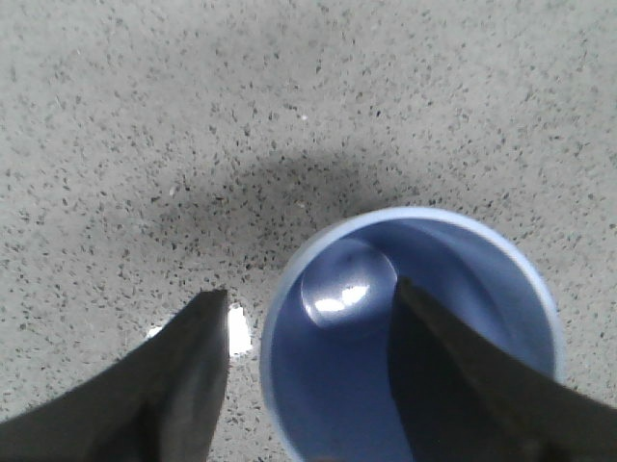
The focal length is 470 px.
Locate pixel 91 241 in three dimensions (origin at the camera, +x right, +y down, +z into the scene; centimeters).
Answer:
(-10.0, 1.4, 21.8)

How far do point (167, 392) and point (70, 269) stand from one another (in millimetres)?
166

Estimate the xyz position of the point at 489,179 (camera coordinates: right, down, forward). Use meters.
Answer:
(0.087, -0.015, 0.230)

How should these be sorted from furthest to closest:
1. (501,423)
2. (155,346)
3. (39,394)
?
(39,394)
(155,346)
(501,423)

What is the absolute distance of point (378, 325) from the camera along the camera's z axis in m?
0.22

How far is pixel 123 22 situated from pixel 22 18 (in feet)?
0.15

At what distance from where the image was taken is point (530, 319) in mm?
131

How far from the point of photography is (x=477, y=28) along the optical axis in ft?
0.76

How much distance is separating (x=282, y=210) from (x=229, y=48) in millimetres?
80

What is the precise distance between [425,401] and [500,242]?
1.91 inches

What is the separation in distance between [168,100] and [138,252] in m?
0.07

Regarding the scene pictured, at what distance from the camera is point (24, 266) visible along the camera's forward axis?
0.709 ft

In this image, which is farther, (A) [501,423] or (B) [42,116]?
(B) [42,116]

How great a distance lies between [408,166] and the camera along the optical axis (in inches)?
8.98

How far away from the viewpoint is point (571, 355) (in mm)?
233

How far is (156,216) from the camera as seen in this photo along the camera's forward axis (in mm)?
220

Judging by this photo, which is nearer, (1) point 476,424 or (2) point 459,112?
(1) point 476,424

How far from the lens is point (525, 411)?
67 millimetres

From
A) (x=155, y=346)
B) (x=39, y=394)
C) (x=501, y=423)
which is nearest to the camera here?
(x=501, y=423)

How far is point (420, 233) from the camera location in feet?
0.57

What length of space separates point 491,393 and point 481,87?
0.621 ft

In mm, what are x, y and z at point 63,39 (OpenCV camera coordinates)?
(-113, -78, 218)
